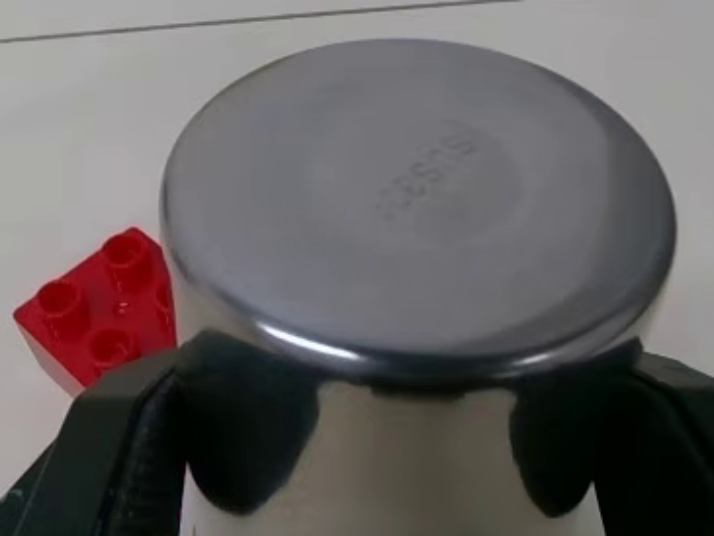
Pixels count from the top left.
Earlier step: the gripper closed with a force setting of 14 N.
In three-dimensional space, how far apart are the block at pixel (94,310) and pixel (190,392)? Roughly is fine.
It's about 83 mm.
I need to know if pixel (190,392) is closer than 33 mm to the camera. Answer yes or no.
no
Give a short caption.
A black gripper holds a shiny, round-topped object beside a toy piece on a pale surface.
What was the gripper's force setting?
The gripper's force setting was 14 N.
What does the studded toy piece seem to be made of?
Plastic
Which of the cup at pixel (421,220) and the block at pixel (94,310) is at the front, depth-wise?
The cup is closest.
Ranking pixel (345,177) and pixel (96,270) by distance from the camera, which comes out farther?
Looks like pixel (96,270).
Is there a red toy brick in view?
Yes, there is.
